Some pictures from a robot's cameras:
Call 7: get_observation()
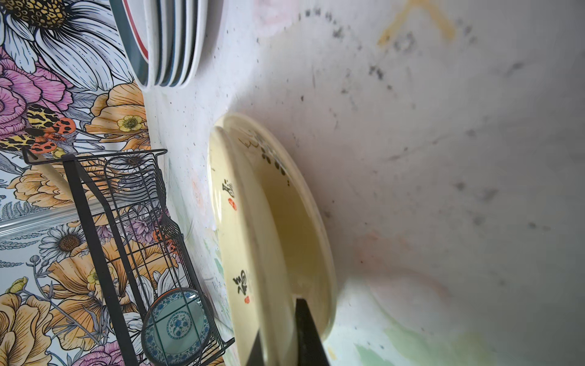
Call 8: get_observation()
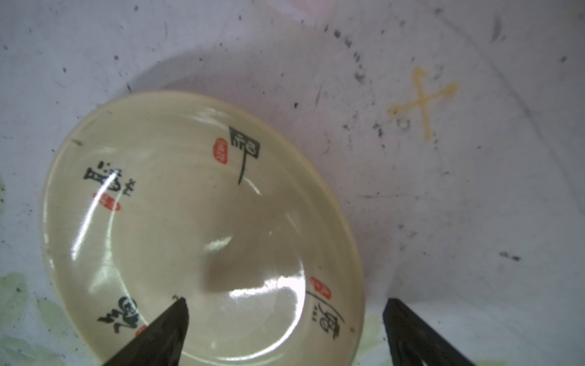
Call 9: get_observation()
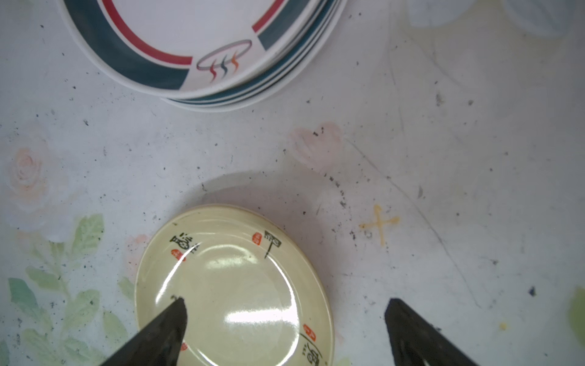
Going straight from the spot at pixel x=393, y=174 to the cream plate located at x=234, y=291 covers 14.2 centimeters.
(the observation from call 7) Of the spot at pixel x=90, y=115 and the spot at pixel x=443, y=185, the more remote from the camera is the spot at pixel x=90, y=115.
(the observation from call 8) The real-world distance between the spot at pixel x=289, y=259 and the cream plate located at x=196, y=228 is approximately 4.8 centimeters.
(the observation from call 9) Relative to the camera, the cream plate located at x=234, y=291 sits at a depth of 16.1 centimeters.
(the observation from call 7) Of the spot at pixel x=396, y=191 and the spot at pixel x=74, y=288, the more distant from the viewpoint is the spot at pixel x=74, y=288.
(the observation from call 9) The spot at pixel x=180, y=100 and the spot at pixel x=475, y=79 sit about 18.0 centimeters from each other.
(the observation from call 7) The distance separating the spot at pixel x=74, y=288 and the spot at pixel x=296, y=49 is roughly 94.7 centimeters.
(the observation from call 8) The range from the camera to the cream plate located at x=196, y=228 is 10.2 centimeters.
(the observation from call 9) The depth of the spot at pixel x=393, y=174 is 13.6 centimeters.
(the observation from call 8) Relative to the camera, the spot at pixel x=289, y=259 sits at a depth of 9.4 centimeters.
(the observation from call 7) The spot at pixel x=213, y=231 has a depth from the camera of 31.2 centimeters.
